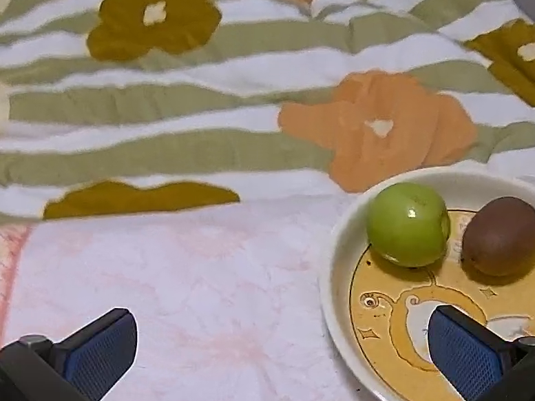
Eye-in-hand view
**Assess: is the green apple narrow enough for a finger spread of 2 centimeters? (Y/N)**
N

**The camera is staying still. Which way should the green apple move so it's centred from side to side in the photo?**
left

